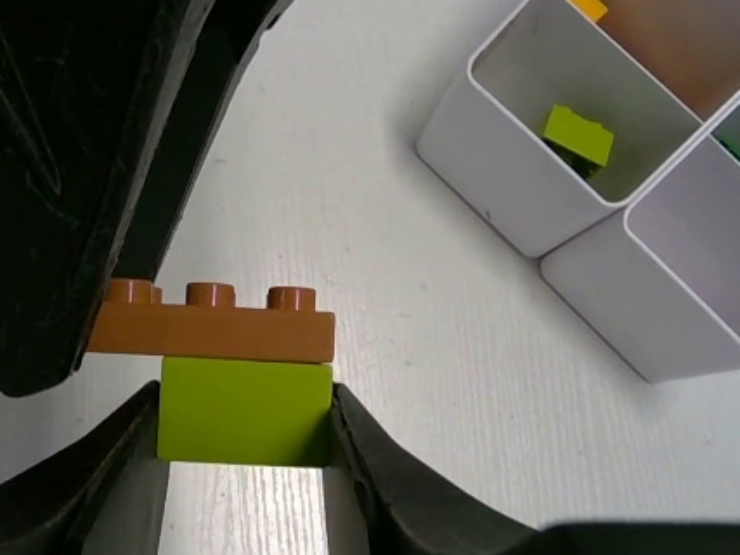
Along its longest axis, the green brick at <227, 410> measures 1.2 inches.
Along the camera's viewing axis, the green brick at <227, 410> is 4.9 inches out.
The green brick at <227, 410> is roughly 0.7 inches across.
